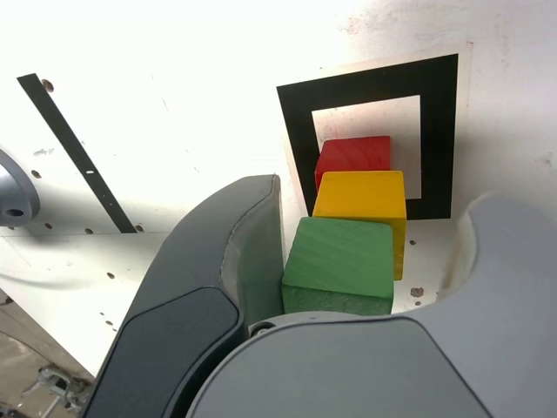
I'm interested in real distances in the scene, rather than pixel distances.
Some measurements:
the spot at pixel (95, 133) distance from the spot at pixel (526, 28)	28cm
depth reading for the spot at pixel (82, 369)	275cm
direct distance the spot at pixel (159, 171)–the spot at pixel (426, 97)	20cm
